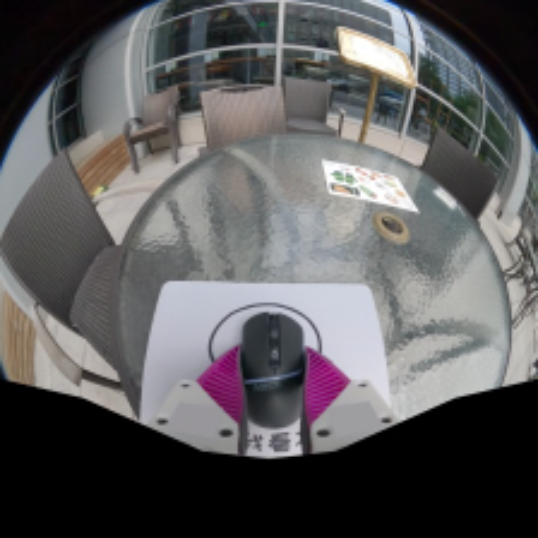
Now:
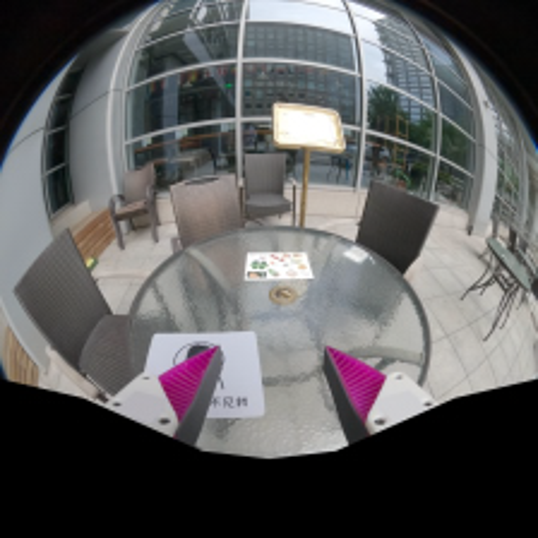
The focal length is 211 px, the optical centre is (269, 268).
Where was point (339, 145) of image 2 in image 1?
[409, 79]
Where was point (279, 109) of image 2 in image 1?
[344, 33]
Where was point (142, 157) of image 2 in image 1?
[165, 82]
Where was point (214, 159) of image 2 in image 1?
[248, 82]
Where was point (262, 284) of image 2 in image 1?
[359, 204]
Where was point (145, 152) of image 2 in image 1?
[168, 77]
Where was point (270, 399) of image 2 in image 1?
hidden
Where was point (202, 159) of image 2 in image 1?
[234, 81]
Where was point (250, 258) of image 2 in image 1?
[328, 167]
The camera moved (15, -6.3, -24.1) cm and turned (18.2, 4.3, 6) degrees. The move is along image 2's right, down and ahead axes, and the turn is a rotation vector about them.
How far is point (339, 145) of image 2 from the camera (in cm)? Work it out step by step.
In image 1: (409, 79)
Lens distortion: too large to triangulate
Depth ≈ 103.9 cm
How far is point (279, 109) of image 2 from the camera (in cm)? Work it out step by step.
In image 1: (344, 33)
Lens distortion: too large to triangulate
Depth ≈ 99.3 cm
